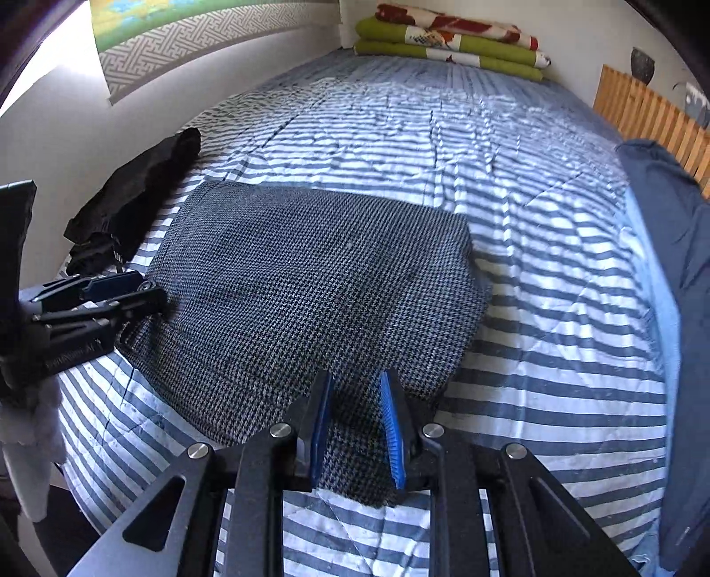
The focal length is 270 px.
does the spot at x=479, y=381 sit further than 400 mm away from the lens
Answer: No.
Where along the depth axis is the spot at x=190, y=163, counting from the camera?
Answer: That's 359 mm.
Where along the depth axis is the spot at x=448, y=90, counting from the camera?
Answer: About 485 mm from the camera.
